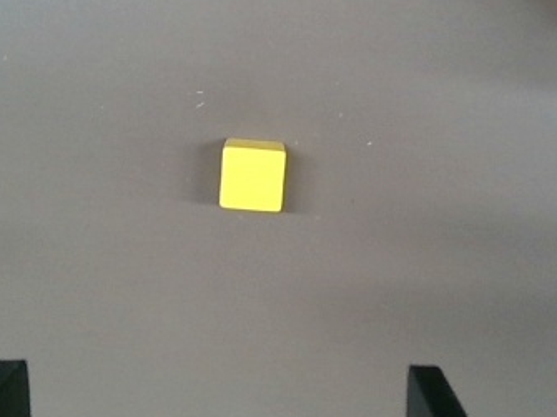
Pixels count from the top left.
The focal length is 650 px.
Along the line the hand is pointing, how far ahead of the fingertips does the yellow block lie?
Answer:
34.9 centimeters
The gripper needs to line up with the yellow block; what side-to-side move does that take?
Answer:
Right 0.3 centimeters
